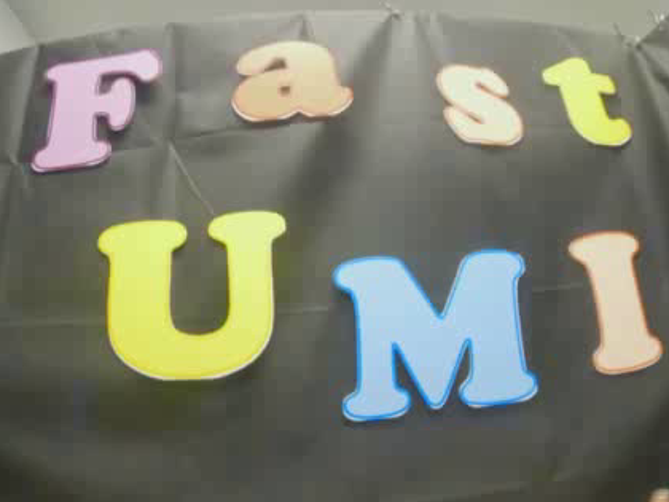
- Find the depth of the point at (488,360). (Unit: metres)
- 0.913 m.
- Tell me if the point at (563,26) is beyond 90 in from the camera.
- No.
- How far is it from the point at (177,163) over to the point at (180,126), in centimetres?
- 11.7 cm.
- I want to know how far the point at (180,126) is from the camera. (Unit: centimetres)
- 108.6 cm.
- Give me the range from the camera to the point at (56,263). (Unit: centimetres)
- 91.0 cm.
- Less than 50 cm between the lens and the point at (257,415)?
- No.
